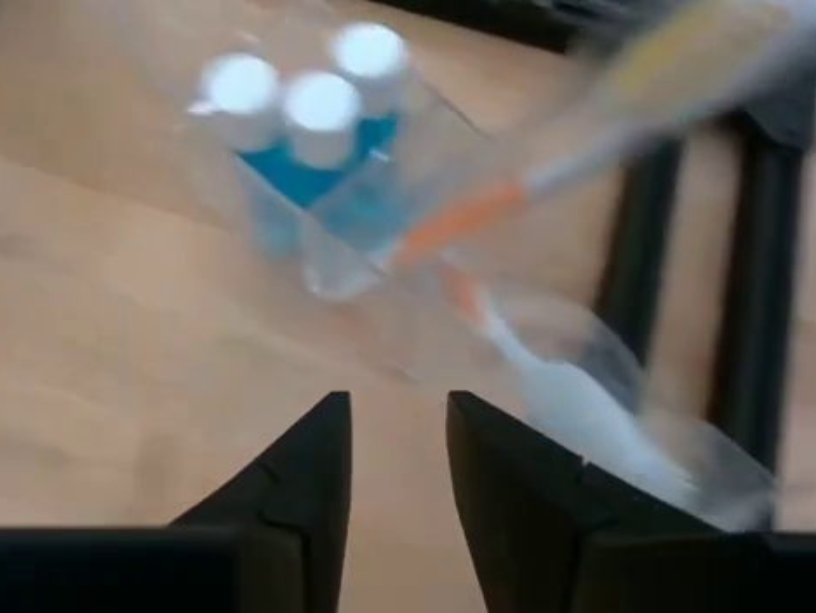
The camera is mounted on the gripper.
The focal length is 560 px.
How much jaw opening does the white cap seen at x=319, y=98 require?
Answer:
2.2 cm.
